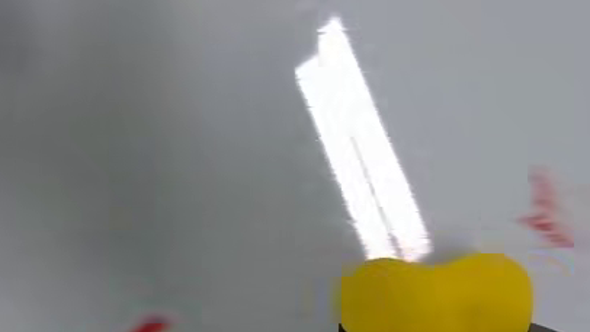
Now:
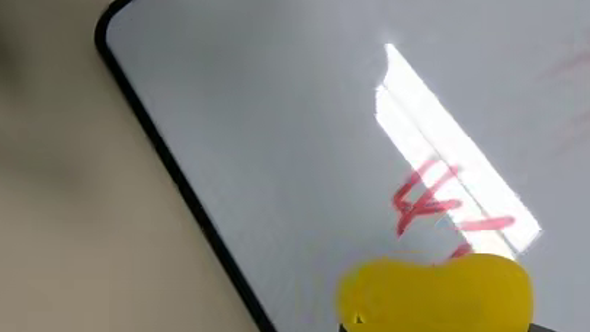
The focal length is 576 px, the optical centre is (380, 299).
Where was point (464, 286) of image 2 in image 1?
moved
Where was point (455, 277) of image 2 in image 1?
moved
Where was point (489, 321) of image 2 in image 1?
moved
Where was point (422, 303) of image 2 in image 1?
moved
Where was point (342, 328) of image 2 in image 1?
on the gripper
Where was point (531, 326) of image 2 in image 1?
on the gripper
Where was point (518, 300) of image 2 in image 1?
moved
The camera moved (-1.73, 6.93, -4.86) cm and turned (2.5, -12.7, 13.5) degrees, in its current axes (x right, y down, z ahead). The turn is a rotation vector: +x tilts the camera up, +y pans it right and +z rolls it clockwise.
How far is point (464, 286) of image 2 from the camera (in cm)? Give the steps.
Same point in image 1: it moved, so can't triangulate
Depth by eye ≈ 9.8 cm
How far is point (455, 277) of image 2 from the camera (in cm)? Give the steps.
Same point in image 1: it moved, so can't triangulate
Depth by eye ≈ 9.9 cm
